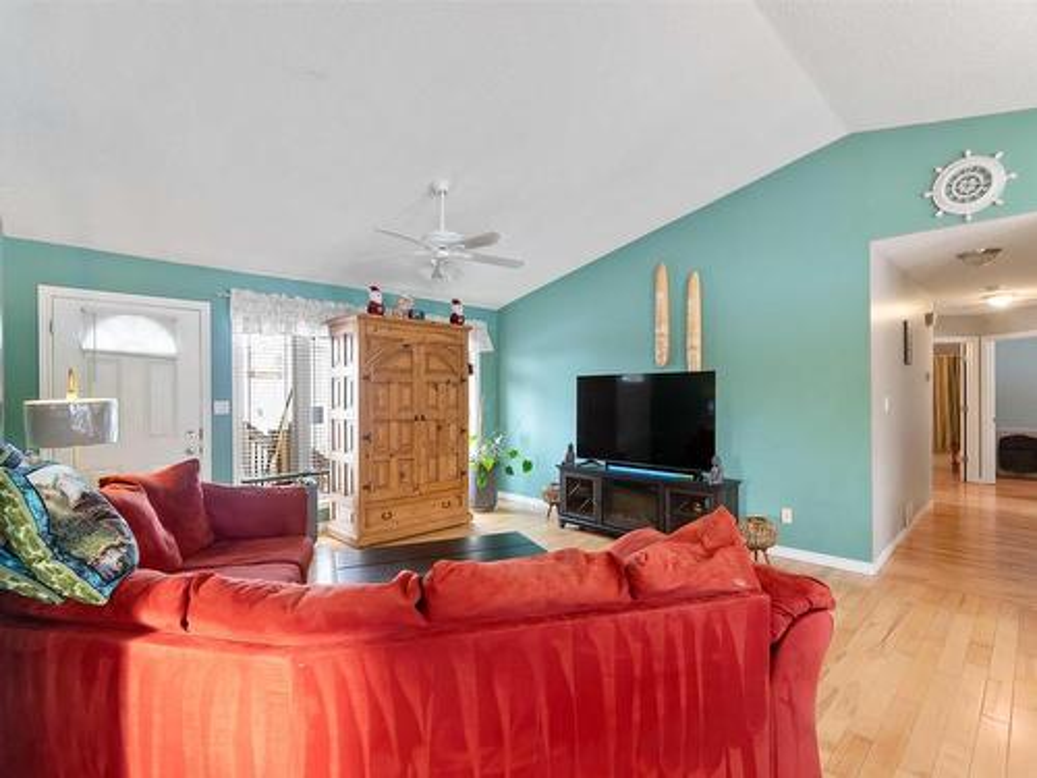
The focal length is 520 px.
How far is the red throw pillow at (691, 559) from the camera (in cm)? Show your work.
Endpoints: (628, 585), (750, 552)
Real size ≈ 32.3 cm
Size in the image = √((750 − 628)² + (585 − 552)²) = 126 px
Distance from the camera = focal length × real size ÷ size in the image = 520 × 32.3 ÷ 126 = 133.3 cm
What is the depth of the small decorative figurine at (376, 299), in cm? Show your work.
Endpoints: (375, 285), (375, 314)
Real size ≈ 25.3 cm
Size in the image = 314 − 285 = 29 px
Distance from the camera = focal length × real size ÷ size in the image = 520 × 25.3 ÷ 29 = 453.7 cm
